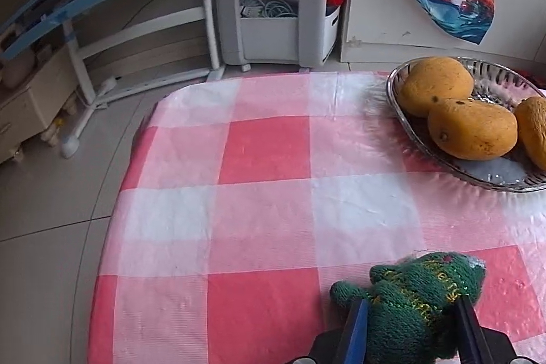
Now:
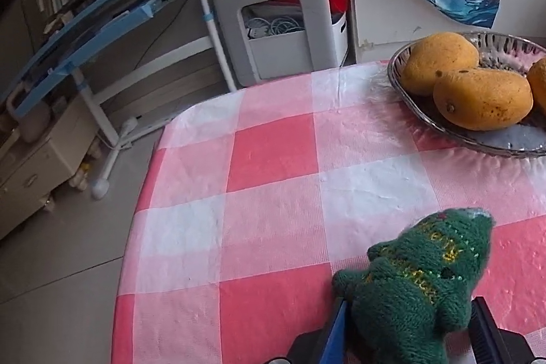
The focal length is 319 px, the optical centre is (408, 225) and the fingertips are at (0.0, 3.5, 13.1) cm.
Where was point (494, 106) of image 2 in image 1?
[483, 141]
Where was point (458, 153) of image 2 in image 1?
[443, 178]
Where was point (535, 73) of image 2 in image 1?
[523, 111]
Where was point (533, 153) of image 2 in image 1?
[511, 188]
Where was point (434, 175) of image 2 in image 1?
[419, 196]
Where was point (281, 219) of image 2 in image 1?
[271, 219]
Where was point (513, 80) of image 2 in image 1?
[503, 117]
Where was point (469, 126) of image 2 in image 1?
[456, 154]
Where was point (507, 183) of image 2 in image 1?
[484, 212]
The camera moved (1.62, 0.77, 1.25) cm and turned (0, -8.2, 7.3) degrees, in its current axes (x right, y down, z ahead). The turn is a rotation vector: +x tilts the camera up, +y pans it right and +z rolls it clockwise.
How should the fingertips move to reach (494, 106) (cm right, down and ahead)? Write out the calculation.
In image 1: (483, 141)
Lens distortion: too large to triangulate
Depth by eye ≈ 16.2 cm
Right of the camera ≈ 4.7 cm
Down from the camera ≈ -6.6 cm
Offset = (right, down, depth) − fingertips = (4.7, -6.6, 16.2) − (0.0, 3.5, 13.1) = (4.7, -10.1, 3.1) cm
Would the fingertips close on that exact spot? no
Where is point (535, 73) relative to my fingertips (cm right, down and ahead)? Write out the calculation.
In image 1: (523, 111)
Lens distortion: too large to triangulate
Depth by eye ≈ 19.0 cm
Right of the camera ≈ 8.8 cm
Down from the camera ≈ -10.5 cm
Offset = (right, down, depth) − fingertips = (8.8, -10.5, 19.0) − (0.0, 3.5, 13.1) = (8.8, -14.0, 5.9) cm
Would the fingertips close on that exact spot? no
